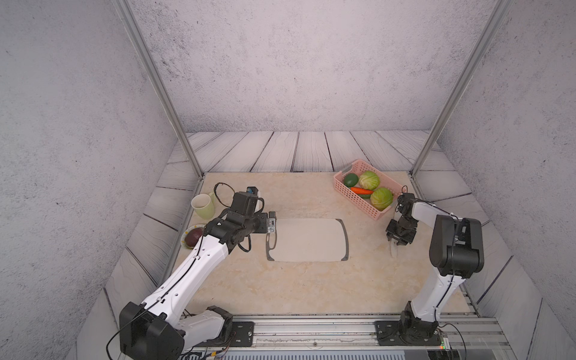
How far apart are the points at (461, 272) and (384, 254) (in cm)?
39.2
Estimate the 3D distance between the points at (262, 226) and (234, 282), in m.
0.31
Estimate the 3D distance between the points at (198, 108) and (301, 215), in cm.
66.1
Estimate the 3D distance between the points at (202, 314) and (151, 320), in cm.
19.4
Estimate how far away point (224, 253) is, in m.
0.52
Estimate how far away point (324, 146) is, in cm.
114.1
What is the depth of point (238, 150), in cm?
115.8
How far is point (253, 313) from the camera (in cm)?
80.1
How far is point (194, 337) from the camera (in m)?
0.52
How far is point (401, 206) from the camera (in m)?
0.79
